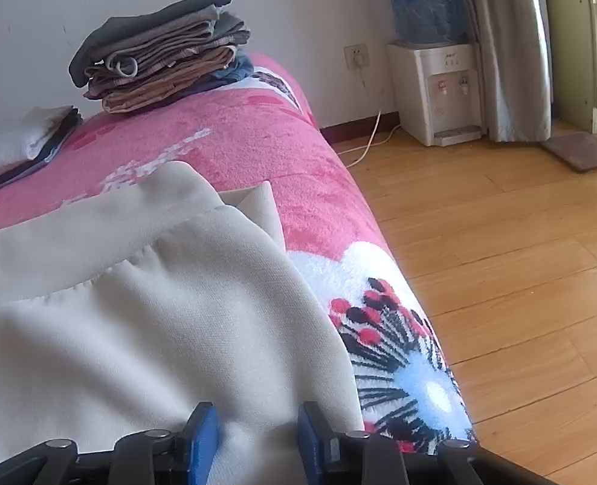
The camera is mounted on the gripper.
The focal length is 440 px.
1. Roughly how far is point 89,374 from the wooden floor located at 567,287 in the actual scene?
(A) 151.2 centimeters (B) 94.0 centimeters
(B) 94.0 centimeters
2. Roughly how far is point 506,78 from point 145,343 in the actual scene?
(A) 292.0 centimeters (B) 411.1 centimeters (C) 207.4 centimeters (D) 147.3 centimeters
(D) 147.3 centimeters
3. Roughly how far is point 330,178 from point 512,392 in the actual scene?
(A) 54.8 centimeters (B) 36.8 centimeters
(A) 54.8 centimeters
4. Roughly how far is point 517,273 from point 118,346 in the actual scene?
(A) 20.4 centimeters (B) 195.0 centimeters (C) 91.9 centimeters (D) 43.3 centimeters
(C) 91.9 centimeters
